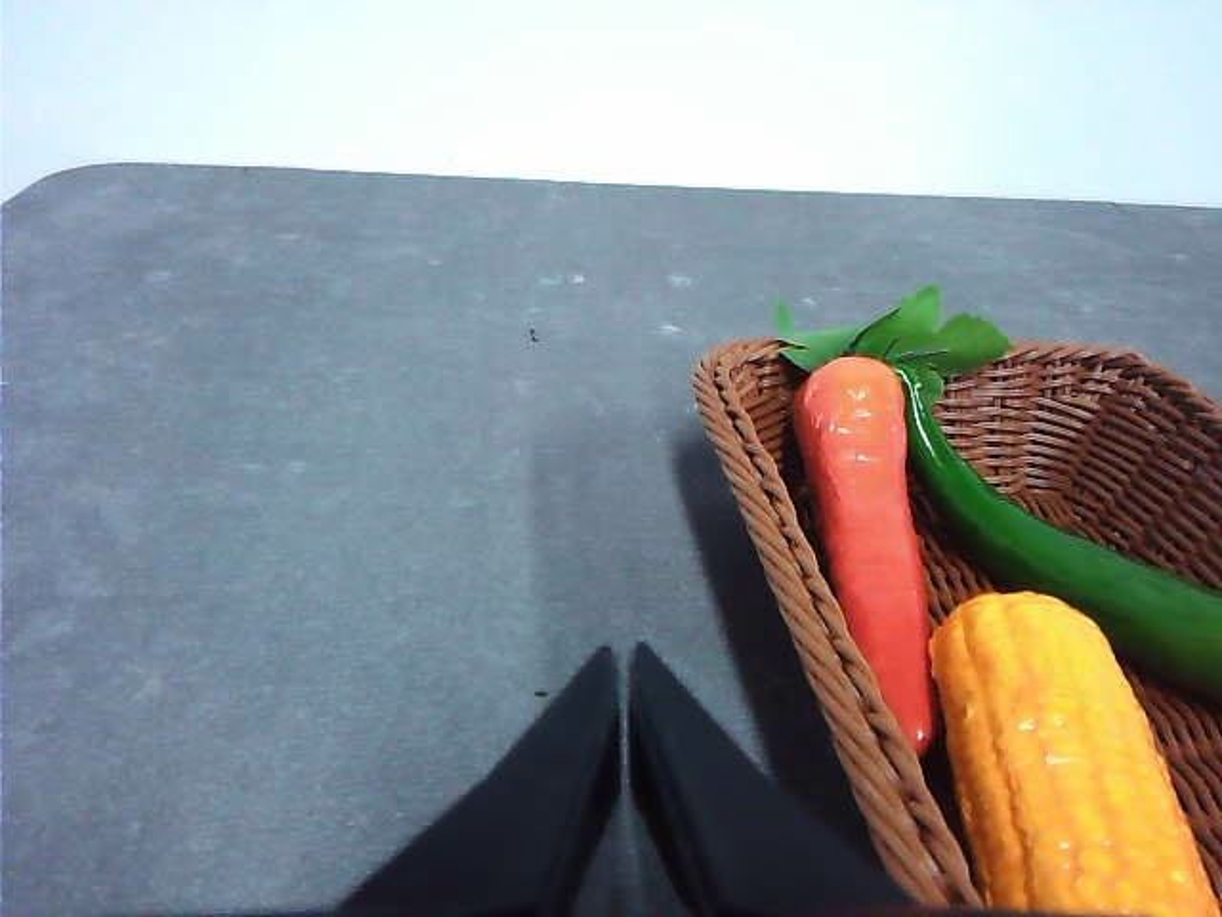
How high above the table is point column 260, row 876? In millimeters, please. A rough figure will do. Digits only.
0

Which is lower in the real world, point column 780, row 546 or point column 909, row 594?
point column 909, row 594

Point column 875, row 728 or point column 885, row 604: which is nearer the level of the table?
point column 885, row 604

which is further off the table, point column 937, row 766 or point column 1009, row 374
point column 1009, row 374

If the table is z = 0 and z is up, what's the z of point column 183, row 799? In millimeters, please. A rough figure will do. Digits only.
0

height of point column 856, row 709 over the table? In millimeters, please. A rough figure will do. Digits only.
65

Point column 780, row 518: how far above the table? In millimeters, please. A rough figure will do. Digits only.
64

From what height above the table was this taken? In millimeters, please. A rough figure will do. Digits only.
212

